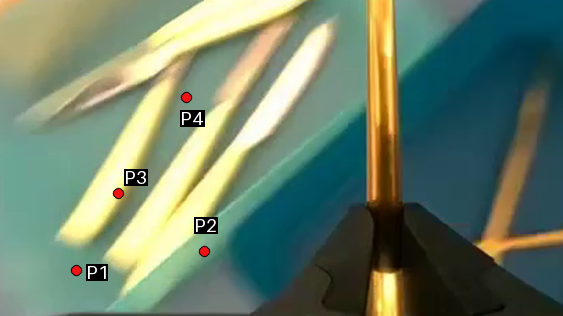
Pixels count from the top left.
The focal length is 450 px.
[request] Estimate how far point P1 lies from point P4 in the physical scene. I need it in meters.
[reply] ~0.128 m
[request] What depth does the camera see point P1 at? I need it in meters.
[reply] ~0.297 m
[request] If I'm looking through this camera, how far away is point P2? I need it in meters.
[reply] ~0.283 m
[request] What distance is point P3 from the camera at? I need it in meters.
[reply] ~0.300 m
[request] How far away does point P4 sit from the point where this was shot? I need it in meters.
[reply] ~0.317 m
